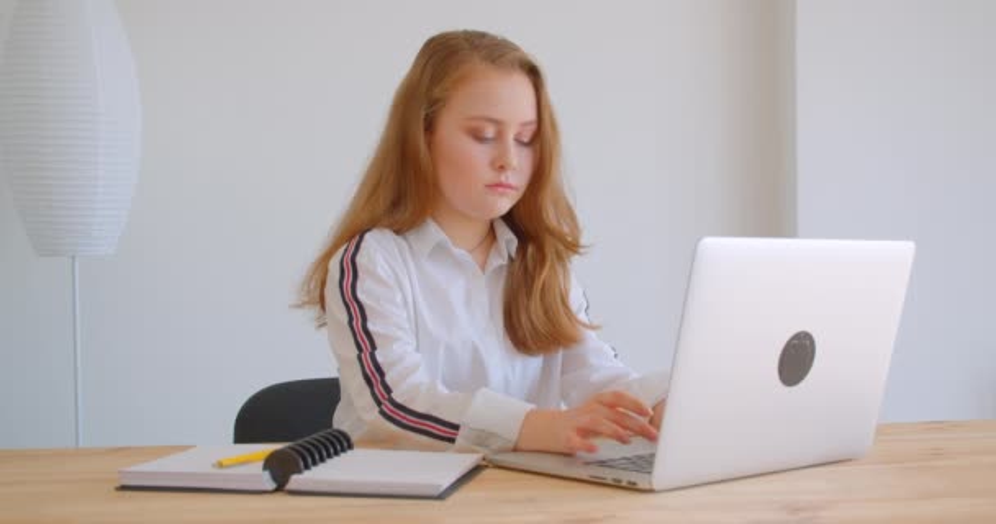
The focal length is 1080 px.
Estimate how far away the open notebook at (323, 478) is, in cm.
104.3
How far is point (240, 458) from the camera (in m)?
1.103
